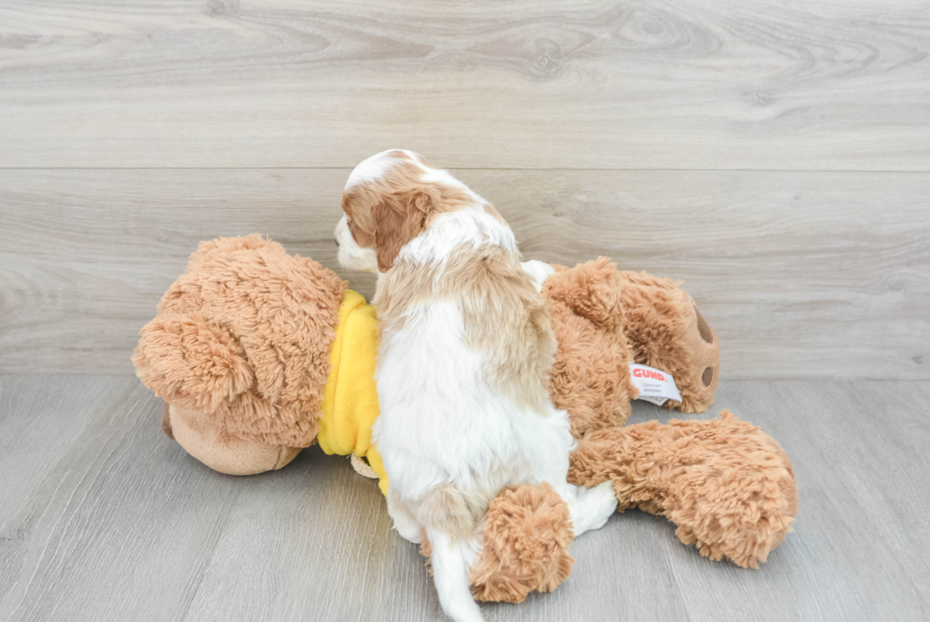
In camera coordinates, the white fabric tag has a depth of 0.640 meters.
In camera coordinates, the brown teddy bear has a depth of 0.572 meters.
The camera sees the yellow plush shirt at a depth of 0.581 meters.
Between the point at [233, 168] and the point at [670, 482], the one closer to the camera is the point at [670, 482].
The point at [22, 273] sits 0.699 meters from the camera.
